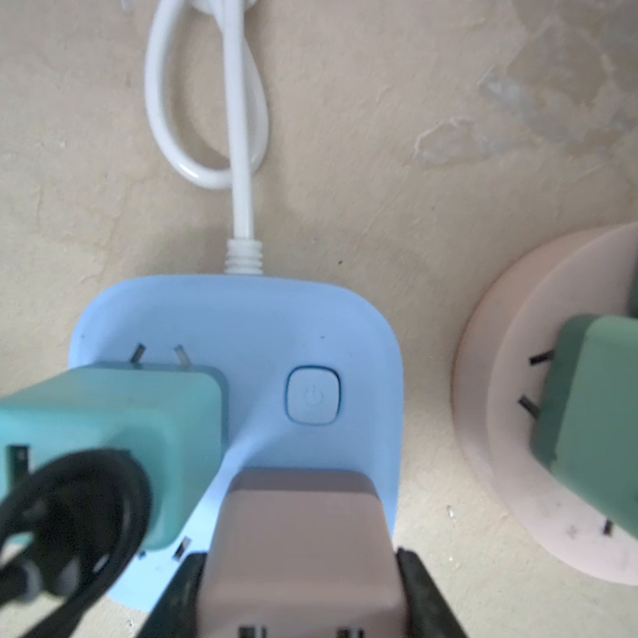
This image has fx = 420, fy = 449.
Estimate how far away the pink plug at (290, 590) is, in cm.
7.6
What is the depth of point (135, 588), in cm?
12.9
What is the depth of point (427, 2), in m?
0.134
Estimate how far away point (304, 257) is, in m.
0.145
